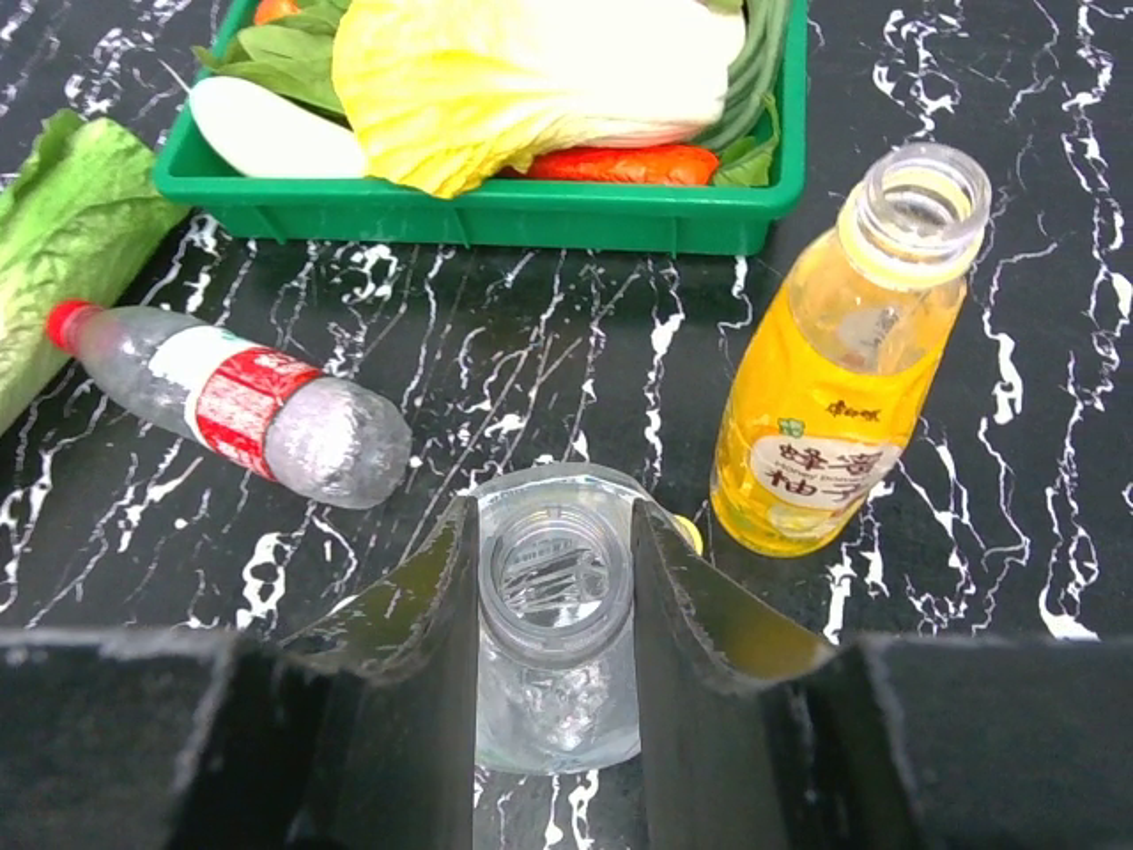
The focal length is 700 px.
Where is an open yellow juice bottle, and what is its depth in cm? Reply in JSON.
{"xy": [852, 399], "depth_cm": 19.1}
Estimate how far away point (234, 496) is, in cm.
38.4
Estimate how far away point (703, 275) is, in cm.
40.2
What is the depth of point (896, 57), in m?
0.45
